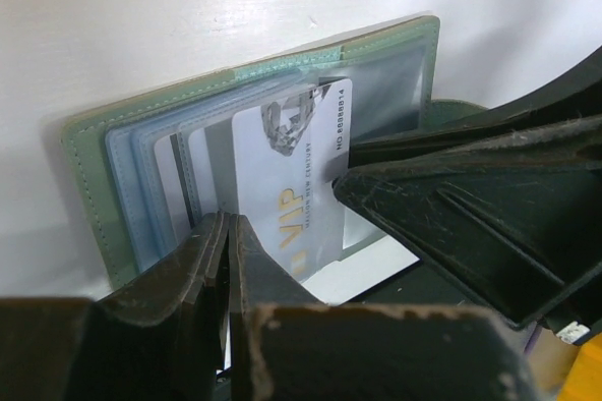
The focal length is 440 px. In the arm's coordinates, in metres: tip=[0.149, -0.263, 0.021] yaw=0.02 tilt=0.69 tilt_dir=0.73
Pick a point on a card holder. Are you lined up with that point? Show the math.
Card holder: pixel (389, 86)
Where the gripper would land if lowered vertically: (207, 201)
Offset right in the picture ≈ 0.088 m
Offset up in the picture ≈ 0.030 m
Picture right, in the arm's axes = (cos(yaw), sin(yaw)) = (cos(0.02), sin(0.02)) = (1.000, 0.020)
Picture up, in the arm's axes = (-sin(yaw), cos(yaw)) = (-0.020, 1.000)
Move = offset right · picture right + offset up · picture up = 0.088 · (1.000, 0.020) + 0.030 · (-0.020, 1.000) = (0.087, 0.032) m
Goal = tip + move = (0.149, -0.263) + (0.087, 0.032) = (0.236, -0.231) m
Length of the move = √(0.087² + 0.032²) = 0.093 m
Lined up (within 0.02 m)? 0.093 ≥ 0.02, so no
